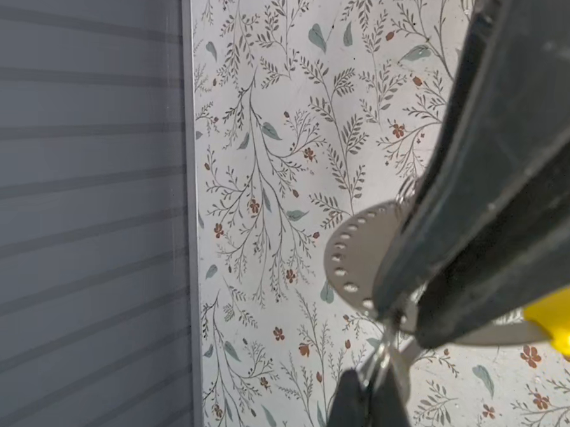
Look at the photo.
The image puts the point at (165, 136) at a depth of 623mm.
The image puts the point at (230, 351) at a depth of 620mm.
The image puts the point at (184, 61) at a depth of 599mm.
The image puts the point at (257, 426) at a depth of 607mm.
